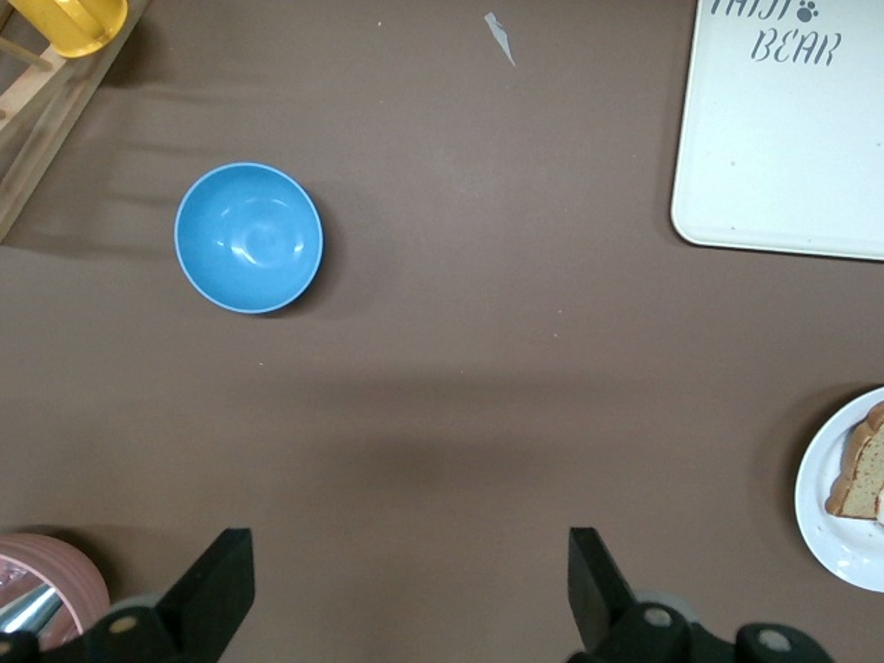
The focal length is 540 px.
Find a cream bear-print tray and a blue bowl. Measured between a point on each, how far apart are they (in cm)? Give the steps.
Cream bear-print tray: pixel (788, 154), depth ≈ 52.3 cm
Blue bowl: pixel (249, 239), depth ≈ 52.8 cm
Offset across the image ≈ 53.9 cm
Depth offset = 52.8 − 52.3 = 0.5 cm
Straight-line distance = √(offset across the image² + depth offset²) = √(53.9² + 0.5²) = 53.9 cm
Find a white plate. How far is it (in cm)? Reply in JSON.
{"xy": [828, 532], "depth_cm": 54.8}
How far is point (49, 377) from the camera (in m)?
0.557
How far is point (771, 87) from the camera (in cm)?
51.7
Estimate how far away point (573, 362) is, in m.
0.549
